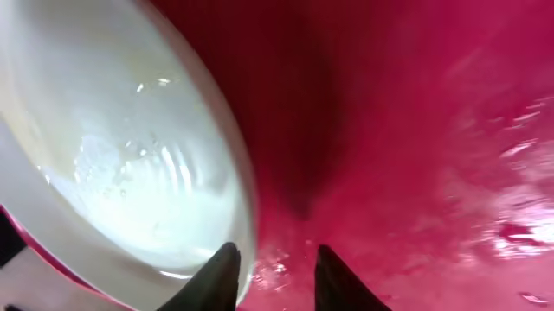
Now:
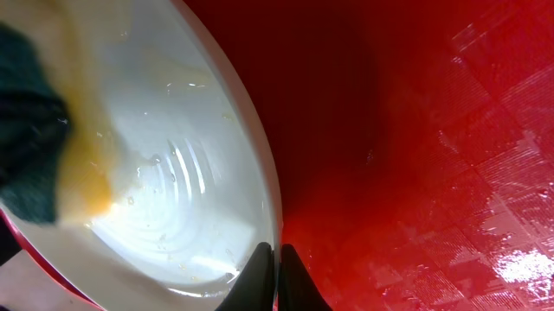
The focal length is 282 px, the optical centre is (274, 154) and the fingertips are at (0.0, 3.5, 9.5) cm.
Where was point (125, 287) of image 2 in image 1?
[128, 274]
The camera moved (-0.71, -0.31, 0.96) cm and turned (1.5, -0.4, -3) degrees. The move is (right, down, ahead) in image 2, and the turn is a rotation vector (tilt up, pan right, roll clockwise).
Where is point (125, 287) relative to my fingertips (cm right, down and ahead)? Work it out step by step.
Same point in image 1: (128, 274)
Lens distortion: small
With the camera's turn undone = (128, 274) rotated by (-1.5, 0.4, 3) degrees = (123, 274)
Parallax in y = 274 - 287 = -13 px
Pixels from centre = 274 - 154 = 120 px
Depth = (focal length × move down - pixels from centre × move ahead) / parallax = (282 × (-0.31) - 120 × 0.96) / (-13) = (-87.42 - 115.2) / (-13) = -202.62 / (-13) = 15.6 cm
Right of the camera = (x - centre x) × depth / focal length = (125 - 274) × 15.6 / 282 = -8.2 cm
Down from the camera = (y - centre y) × depth / focal length = (287 - 154) × 15.6 / 282 = 7.4 cm
Offset = (right, down, depth) - fingertips = (-8.2, 7.4, 15.6) - (0.0, 3.5, 9.5) = (-8.2, 3.9, 6.1) cm
Would the fingertips close on that exact spot? no
